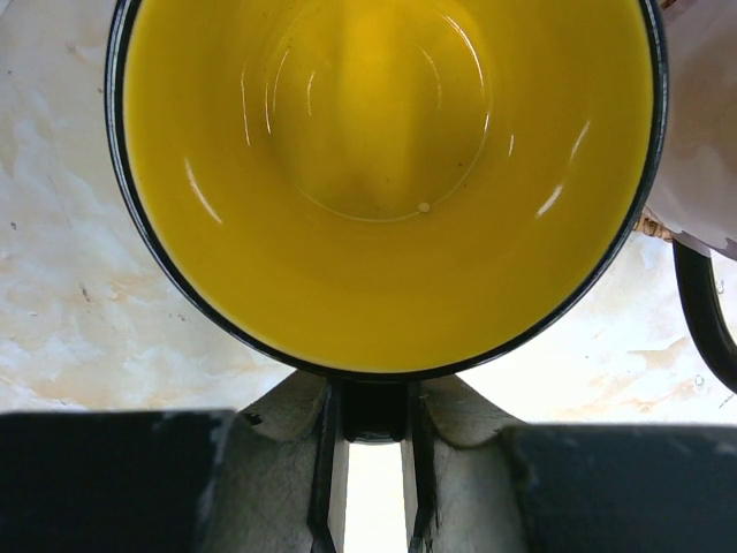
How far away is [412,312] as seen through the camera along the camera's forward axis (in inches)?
3.98

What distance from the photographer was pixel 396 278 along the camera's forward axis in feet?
0.373

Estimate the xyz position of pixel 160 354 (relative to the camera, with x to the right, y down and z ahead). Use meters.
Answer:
(-0.091, 0.033, 0.190)

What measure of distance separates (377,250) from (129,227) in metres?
0.102

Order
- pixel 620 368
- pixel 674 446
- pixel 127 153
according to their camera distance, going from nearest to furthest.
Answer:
1. pixel 674 446
2. pixel 127 153
3. pixel 620 368

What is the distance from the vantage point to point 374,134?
0.151 m

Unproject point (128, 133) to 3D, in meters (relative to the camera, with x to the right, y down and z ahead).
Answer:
(-0.040, -0.024, 0.073)

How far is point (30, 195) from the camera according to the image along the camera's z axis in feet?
0.535

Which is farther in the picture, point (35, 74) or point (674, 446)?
point (35, 74)

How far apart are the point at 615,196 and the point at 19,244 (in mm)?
200

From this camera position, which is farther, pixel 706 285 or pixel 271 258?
pixel 706 285

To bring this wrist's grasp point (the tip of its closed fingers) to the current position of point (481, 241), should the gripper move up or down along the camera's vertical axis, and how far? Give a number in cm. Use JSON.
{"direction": "up", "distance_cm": 2.8}

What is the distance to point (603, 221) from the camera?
82 mm

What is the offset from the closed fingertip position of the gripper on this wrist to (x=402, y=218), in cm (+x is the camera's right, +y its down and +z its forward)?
(0.9, -4.0, 1.0)

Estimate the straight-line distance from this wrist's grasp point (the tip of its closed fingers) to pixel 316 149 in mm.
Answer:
65

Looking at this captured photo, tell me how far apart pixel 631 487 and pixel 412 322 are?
2.70 inches

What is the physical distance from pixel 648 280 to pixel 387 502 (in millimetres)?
162

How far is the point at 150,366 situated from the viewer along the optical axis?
0.628 ft

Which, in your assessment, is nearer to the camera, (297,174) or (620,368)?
(297,174)

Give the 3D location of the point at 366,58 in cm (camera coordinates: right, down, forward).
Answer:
(-0.2, -7.0, 14.3)

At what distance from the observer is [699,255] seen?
0.511 feet

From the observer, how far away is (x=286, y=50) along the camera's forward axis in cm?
13.3

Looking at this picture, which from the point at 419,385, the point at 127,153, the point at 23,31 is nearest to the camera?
the point at 127,153

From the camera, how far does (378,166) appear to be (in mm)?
156

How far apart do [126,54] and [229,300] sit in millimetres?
43

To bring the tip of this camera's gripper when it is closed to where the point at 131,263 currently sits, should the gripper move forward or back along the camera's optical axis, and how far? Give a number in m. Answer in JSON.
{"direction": "forward", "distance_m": 0.025}

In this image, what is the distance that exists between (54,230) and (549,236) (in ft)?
0.573
